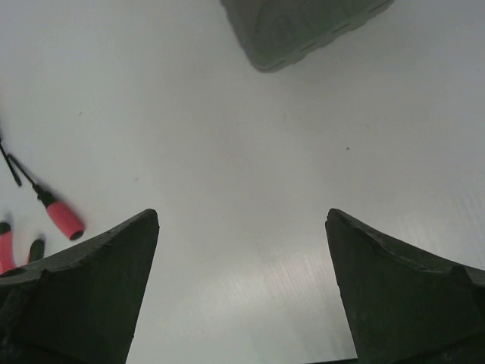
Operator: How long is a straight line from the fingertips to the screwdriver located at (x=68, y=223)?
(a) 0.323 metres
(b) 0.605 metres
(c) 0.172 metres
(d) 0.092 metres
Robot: a
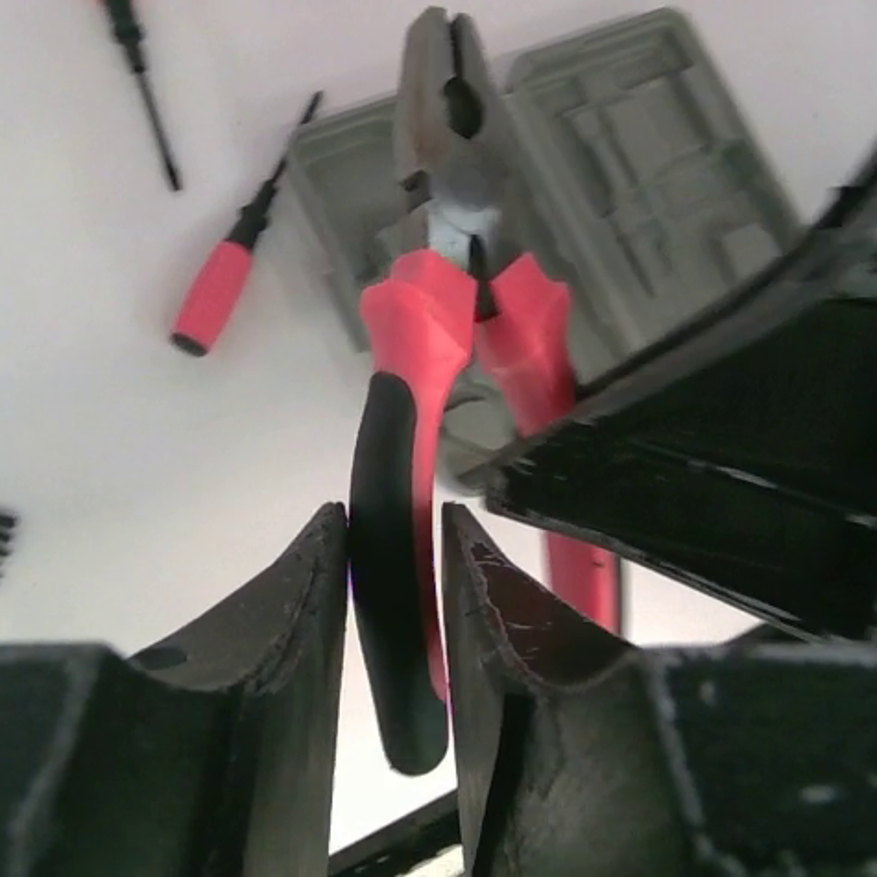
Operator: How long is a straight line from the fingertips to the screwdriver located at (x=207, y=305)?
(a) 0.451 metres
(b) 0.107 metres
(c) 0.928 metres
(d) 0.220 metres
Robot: d
